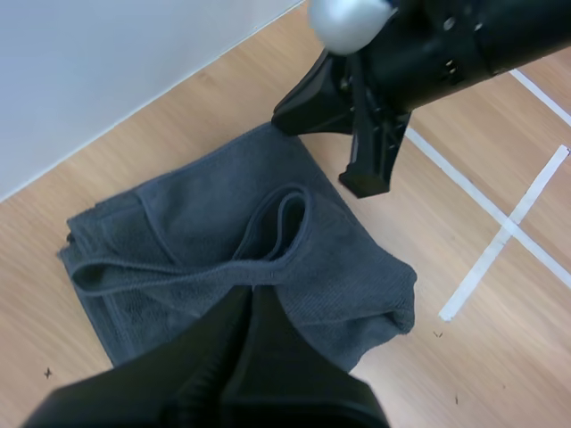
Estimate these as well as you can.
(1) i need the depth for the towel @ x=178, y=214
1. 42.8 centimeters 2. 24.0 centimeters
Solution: 2. 24.0 centimeters
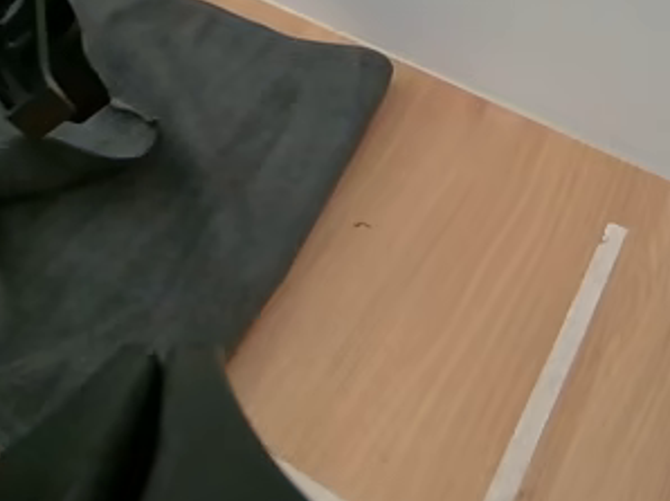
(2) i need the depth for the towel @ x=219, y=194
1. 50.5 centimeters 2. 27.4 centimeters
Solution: 1. 50.5 centimeters
